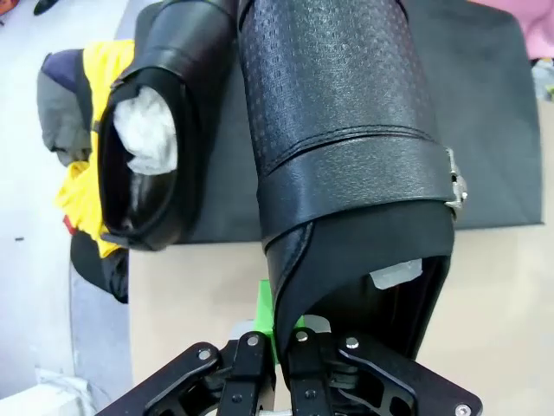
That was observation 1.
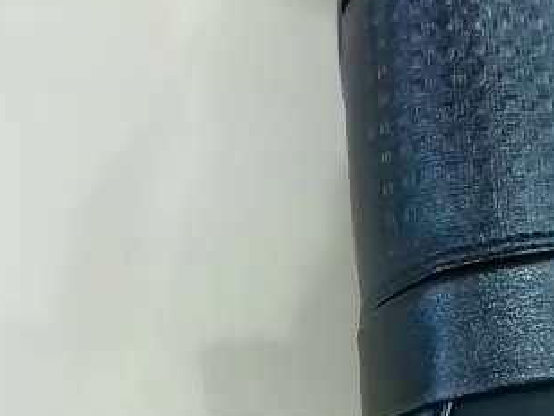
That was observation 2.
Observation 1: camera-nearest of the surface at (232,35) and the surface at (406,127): The surface at (406,127).
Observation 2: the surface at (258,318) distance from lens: 18.8 cm.
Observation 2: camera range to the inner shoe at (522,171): 10.9 cm.
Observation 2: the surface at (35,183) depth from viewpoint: 18.2 cm.
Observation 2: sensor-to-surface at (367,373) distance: 11.6 cm.
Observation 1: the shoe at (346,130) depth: 9.2 cm.
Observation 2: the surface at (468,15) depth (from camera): 11.8 cm.
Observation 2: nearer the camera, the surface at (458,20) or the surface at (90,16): The surface at (458,20).
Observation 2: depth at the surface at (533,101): 11.2 cm.
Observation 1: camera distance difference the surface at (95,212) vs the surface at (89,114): 10.4 cm.
